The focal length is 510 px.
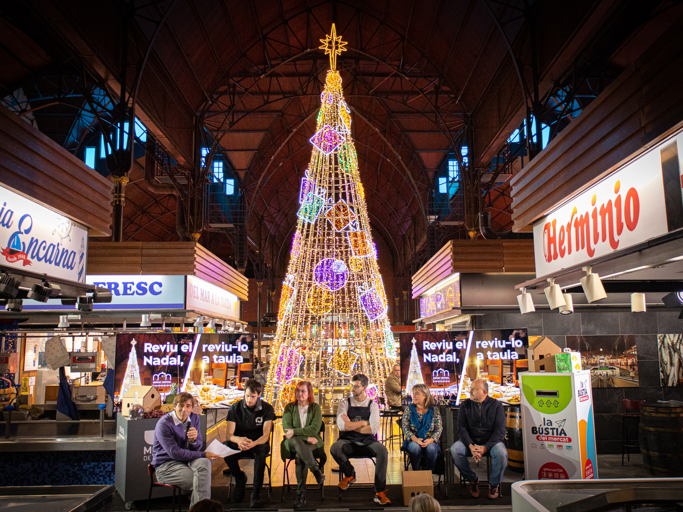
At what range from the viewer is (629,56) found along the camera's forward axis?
9044 mm

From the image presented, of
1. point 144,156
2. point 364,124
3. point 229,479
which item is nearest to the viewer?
point 229,479

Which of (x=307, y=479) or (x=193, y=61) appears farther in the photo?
(x=193, y=61)

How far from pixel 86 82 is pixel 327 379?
6.85 m

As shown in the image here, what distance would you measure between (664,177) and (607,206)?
89cm

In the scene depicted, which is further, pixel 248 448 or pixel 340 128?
pixel 340 128

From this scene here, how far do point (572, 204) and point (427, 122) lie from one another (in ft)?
42.4

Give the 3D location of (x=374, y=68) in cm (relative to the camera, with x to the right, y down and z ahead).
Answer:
(102, -592, 1612)

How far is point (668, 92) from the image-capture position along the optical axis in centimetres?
360

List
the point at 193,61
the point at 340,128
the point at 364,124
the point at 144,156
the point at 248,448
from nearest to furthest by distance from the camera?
1. the point at 248,448
2. the point at 340,128
3. the point at 193,61
4. the point at 144,156
5. the point at 364,124

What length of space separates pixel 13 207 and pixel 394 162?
17803mm

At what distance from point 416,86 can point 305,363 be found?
857cm

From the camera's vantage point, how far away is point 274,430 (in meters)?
10.0

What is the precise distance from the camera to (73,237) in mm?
5822

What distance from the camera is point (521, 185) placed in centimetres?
661

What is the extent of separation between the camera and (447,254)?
1162 cm

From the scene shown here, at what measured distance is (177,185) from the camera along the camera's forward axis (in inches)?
579

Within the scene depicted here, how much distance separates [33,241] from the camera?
5033mm

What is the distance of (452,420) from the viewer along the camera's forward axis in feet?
21.5

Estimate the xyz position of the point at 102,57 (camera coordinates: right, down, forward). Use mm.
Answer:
(-4175, -3473, 8835)

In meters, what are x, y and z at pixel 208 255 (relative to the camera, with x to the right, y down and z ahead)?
(-3.18, 0.00, 12.13)

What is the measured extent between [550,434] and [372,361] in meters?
3.66

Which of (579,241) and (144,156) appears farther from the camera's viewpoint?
(144,156)
